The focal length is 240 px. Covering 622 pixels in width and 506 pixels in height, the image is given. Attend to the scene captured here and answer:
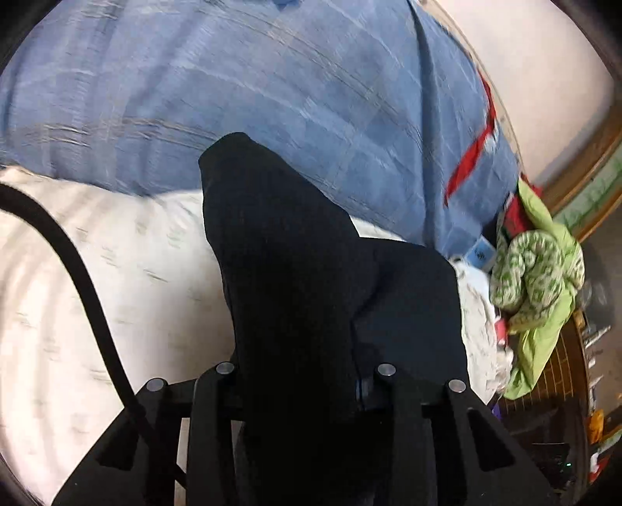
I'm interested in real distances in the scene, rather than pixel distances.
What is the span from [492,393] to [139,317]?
697mm

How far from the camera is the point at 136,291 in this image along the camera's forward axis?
0.173 metres

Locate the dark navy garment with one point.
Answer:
(303, 280)

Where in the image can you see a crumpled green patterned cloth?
(537, 280)

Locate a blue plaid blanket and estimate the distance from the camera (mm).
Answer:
(272,89), 235 mm

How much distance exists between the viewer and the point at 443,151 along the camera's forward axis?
1.213 ft

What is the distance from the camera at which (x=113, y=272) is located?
6.58 inches

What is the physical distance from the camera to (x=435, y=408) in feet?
0.209

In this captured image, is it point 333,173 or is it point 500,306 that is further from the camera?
point 500,306

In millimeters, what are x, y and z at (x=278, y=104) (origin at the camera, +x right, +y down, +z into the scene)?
(-34, -192, 249)

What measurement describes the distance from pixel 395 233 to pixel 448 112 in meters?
0.269

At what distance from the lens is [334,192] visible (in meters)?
0.354

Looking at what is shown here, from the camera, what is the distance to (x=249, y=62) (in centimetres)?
20.2

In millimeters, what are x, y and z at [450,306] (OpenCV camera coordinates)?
(117, 36, 168)

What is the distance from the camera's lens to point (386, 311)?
0.138 metres

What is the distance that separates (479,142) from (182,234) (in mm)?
598

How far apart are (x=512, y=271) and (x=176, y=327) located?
0.750 metres

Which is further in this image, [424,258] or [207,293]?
[207,293]

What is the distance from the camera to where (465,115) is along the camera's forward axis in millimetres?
335

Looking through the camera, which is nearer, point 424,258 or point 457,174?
point 424,258
